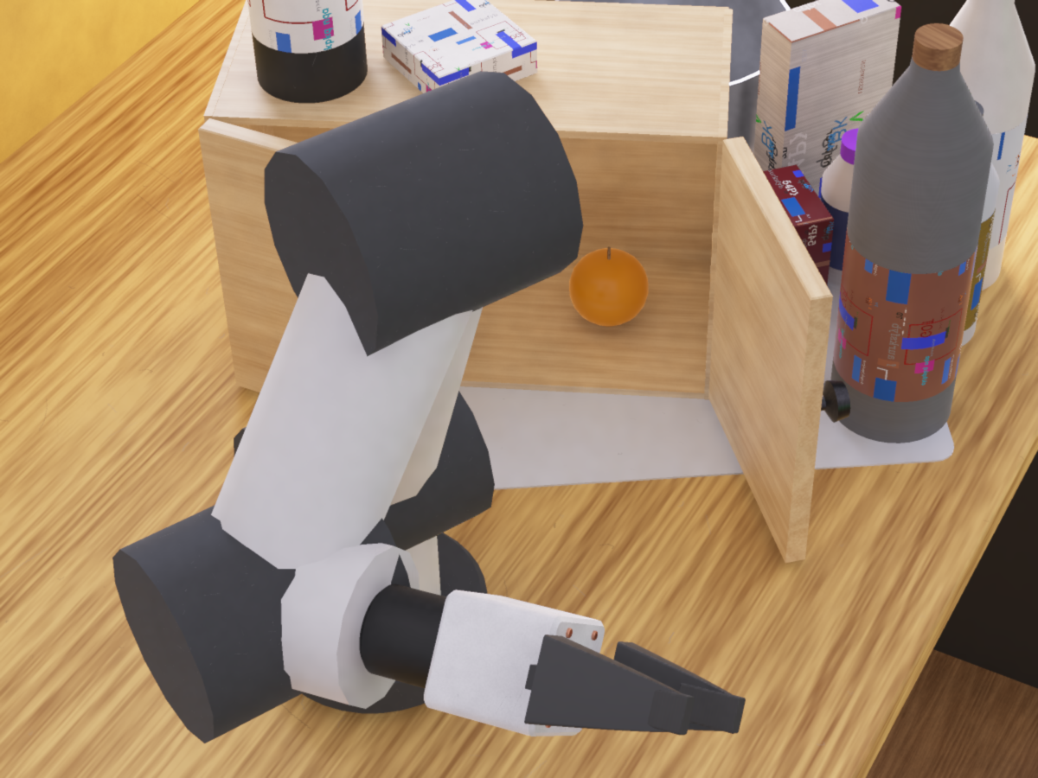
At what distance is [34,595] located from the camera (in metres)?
1.39

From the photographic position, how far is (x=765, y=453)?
4.577ft

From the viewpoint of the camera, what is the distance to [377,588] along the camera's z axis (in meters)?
1.05

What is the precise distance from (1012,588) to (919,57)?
1210mm

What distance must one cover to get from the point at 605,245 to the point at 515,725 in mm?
702

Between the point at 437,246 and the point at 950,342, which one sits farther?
the point at 950,342

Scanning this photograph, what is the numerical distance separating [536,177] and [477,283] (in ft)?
0.19

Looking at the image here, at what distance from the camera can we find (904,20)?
1998 mm

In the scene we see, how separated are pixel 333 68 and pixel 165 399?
11.73 inches

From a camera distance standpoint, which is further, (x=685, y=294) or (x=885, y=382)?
(x=685, y=294)

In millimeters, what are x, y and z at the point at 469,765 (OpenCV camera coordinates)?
(-31, 232, 1282)

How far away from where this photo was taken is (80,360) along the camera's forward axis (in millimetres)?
1570

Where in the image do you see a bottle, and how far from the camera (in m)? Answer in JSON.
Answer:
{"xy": [912, 245], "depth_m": 1.364}

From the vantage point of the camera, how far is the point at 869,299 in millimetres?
1409

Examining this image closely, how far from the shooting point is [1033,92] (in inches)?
77.83

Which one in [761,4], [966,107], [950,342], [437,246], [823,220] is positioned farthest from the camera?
[761,4]

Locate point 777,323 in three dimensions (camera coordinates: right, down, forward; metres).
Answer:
(0.163, -0.041, 1.317)

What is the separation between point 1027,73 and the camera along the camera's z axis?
1.49 metres
